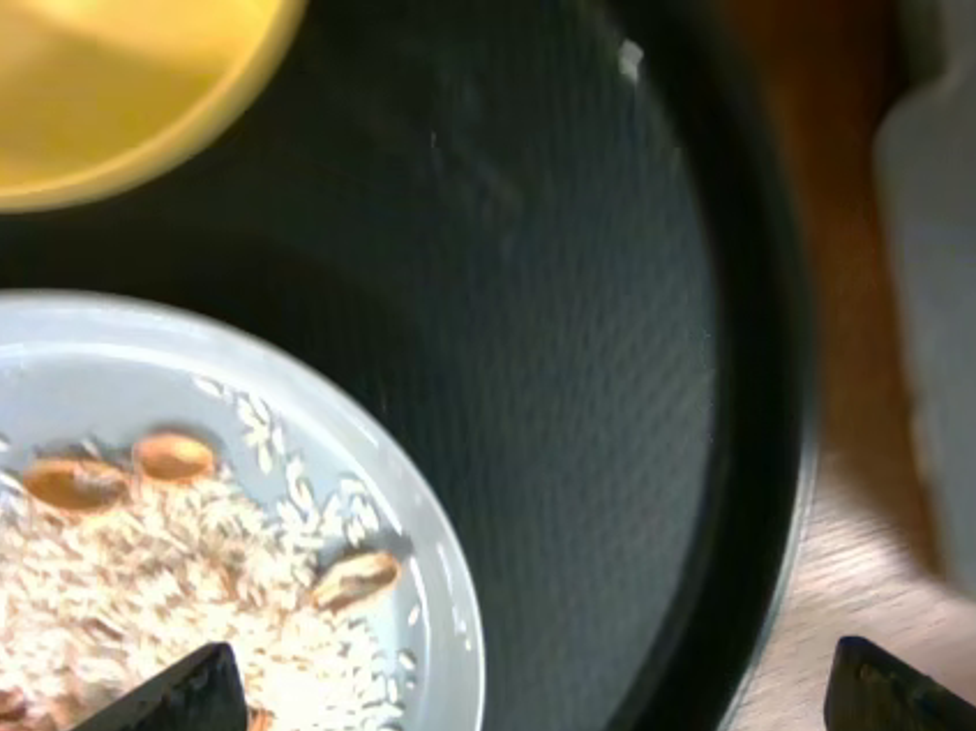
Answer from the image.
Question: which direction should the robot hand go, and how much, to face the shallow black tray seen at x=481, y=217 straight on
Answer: 1.6 cm left, 3.2 cm up

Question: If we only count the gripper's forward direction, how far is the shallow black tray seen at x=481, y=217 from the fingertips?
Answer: 13.3 cm

